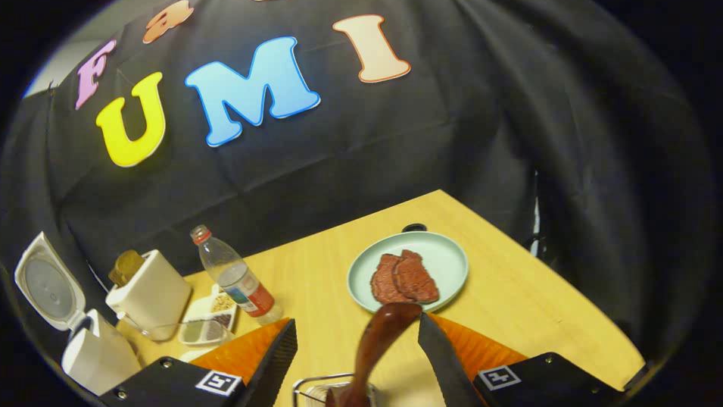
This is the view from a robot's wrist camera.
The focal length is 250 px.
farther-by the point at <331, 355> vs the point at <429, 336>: 16 cm
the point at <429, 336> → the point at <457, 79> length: 78 cm
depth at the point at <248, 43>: 52 cm
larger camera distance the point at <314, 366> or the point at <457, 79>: the point at <457, 79>
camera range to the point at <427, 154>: 71 cm
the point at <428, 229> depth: 50 cm
